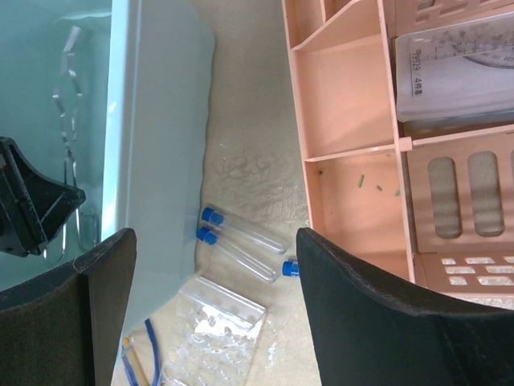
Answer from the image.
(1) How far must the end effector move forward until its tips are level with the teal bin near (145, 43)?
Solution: 0.113 meters
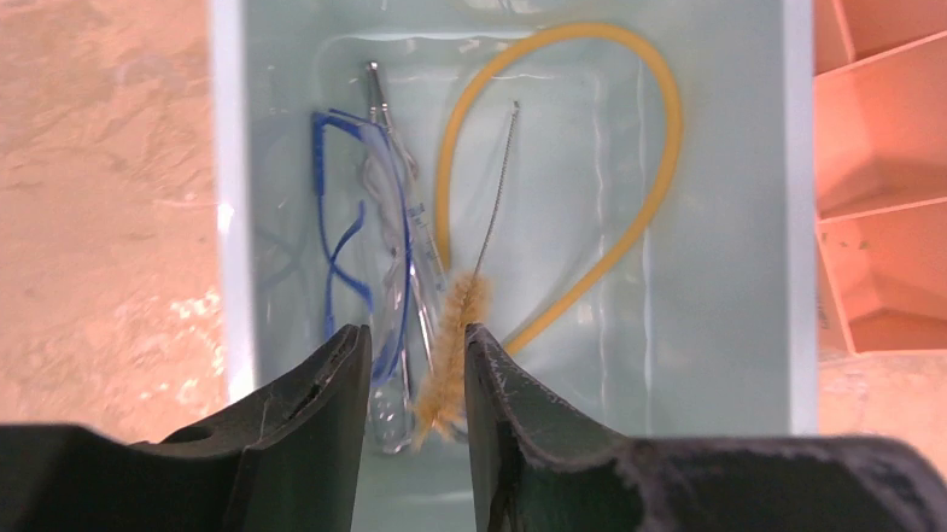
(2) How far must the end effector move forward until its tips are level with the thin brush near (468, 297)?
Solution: 0.088 meters
